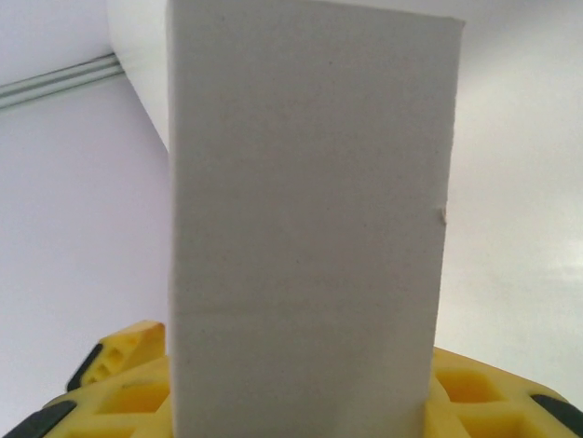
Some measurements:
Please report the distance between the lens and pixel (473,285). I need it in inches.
8.1
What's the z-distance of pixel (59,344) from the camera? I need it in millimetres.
657
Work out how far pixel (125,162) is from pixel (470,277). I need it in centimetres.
70.5
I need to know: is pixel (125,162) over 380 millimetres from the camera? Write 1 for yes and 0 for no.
1
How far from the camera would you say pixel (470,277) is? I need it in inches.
8.0
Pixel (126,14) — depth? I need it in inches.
20.8
